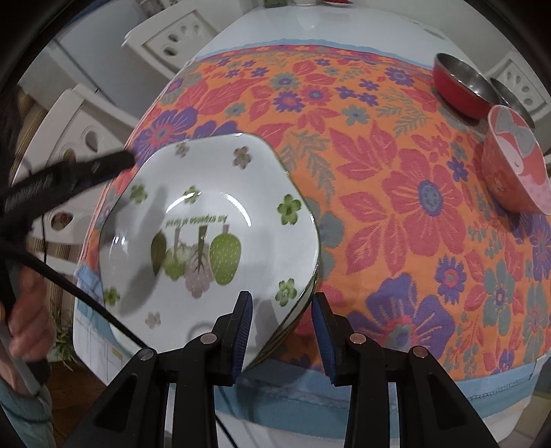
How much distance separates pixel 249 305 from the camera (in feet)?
0.34

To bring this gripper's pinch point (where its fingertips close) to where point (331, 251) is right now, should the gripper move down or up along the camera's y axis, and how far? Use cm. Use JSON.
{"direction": "up", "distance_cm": 3.0}

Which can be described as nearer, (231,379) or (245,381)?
(231,379)

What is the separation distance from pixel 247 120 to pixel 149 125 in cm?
16.5

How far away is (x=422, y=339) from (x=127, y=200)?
0.28 meters

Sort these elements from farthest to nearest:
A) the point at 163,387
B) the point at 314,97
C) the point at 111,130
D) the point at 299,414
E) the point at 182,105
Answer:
the point at 111,130, the point at 182,105, the point at 314,97, the point at 299,414, the point at 163,387

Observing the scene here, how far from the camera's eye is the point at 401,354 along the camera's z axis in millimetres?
68

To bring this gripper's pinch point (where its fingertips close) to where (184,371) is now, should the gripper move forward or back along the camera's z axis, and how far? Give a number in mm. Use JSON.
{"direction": "back", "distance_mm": 73}

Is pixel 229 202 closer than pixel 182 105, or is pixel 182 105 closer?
pixel 229 202

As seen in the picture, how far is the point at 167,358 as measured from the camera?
0.07 meters

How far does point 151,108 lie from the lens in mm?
257

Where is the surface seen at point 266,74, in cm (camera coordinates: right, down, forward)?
(-1.5, -24.4, 23.6)

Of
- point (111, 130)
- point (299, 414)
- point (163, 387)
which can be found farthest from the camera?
point (111, 130)

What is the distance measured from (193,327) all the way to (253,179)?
4.40 inches

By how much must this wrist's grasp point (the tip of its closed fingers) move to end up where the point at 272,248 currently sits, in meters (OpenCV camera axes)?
(-0.004, -0.033, 0.003)

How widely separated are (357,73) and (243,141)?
23.3cm

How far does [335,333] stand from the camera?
0.260 ft

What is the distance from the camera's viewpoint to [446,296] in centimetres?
13.8

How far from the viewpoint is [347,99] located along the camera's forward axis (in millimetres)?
204

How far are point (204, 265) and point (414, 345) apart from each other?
0.589 ft

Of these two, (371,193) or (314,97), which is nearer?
(371,193)

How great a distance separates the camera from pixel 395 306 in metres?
0.14

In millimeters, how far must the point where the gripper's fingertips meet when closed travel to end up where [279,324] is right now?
22

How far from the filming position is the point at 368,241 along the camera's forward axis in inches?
6.34

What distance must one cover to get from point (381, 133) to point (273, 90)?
0.473ft

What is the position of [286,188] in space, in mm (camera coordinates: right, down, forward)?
(5, -34, 130)

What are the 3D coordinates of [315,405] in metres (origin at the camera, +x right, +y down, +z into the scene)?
(0.031, 0.131, 0.135)
